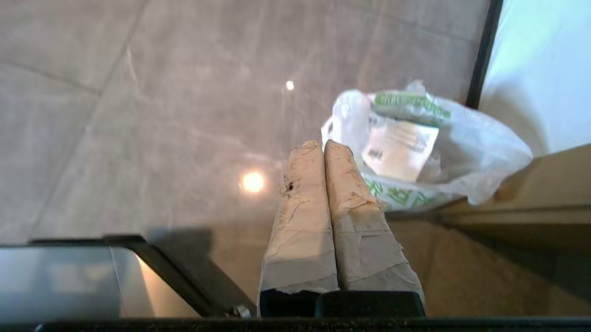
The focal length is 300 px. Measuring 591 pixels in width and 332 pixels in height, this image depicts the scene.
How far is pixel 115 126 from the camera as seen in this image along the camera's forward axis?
2.207ft

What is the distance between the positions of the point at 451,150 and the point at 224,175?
444mm

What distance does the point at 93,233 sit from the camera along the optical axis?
2.063 feet

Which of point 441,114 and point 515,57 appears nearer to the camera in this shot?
point 441,114

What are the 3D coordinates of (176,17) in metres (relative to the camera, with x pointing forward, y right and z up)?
(0.728, -0.292, 0.368)

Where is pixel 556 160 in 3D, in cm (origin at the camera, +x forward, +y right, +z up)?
(36.0, 31.9, 0.9)

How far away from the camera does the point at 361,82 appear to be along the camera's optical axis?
0.69 metres

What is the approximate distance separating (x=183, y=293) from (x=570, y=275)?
0.74 metres

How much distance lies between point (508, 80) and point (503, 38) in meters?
0.14

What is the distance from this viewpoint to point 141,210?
2.081 ft

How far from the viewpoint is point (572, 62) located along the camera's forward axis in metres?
0.41

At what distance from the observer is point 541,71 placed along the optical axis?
469 mm

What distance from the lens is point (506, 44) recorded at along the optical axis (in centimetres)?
61.0

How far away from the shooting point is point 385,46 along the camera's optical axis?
709 mm

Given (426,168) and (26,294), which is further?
(426,168)

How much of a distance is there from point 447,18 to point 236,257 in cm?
74.7

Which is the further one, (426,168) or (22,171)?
(22,171)

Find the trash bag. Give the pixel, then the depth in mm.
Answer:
(480, 147), 459 mm
